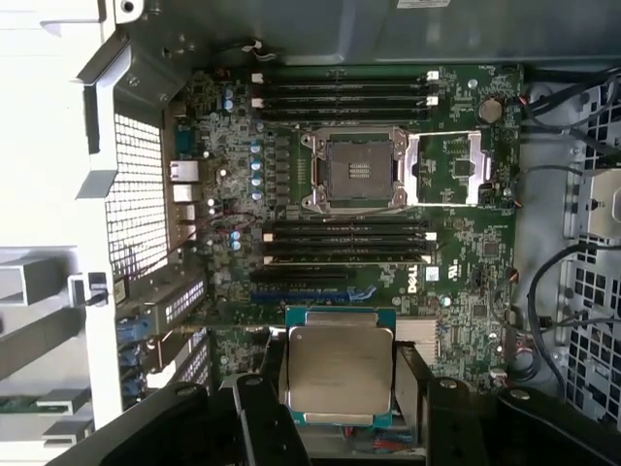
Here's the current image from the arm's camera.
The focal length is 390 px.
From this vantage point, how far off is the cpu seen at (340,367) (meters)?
That's 0.160 m.
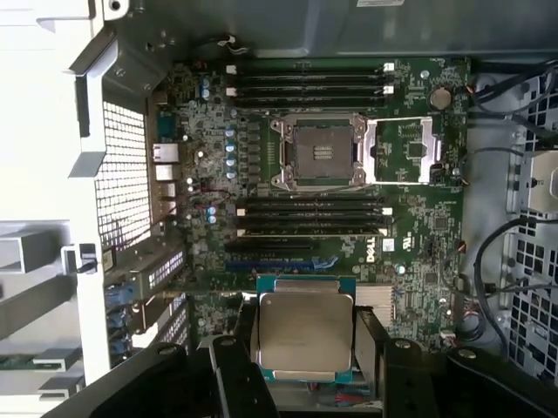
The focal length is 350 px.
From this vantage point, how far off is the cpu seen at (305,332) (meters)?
That's 0.160 m.
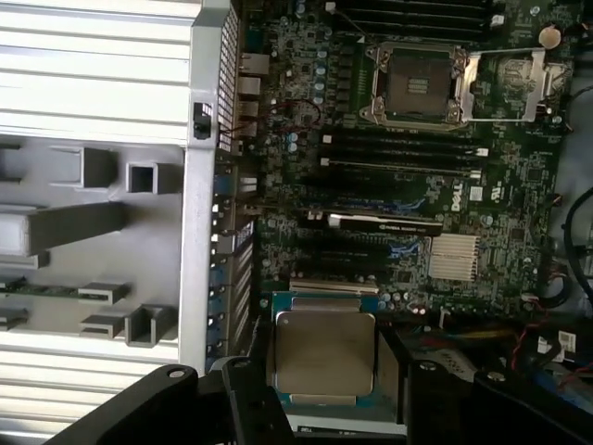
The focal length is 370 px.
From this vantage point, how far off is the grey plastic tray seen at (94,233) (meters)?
That's 0.333 m.
